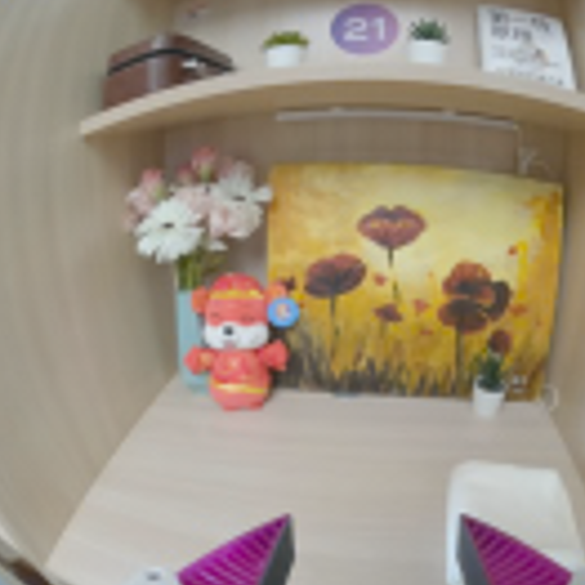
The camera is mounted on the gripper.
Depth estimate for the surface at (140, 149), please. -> About 0.635 m
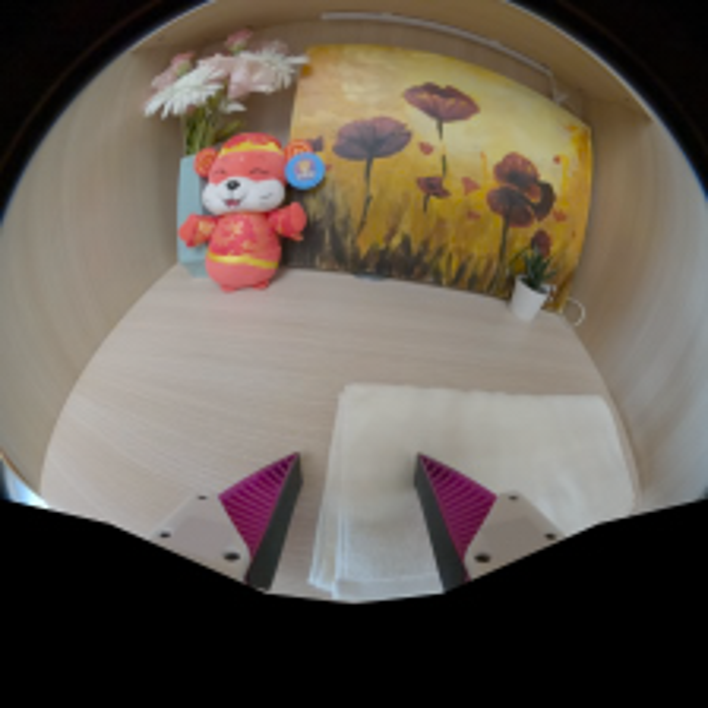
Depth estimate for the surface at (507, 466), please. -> About 0.194 m
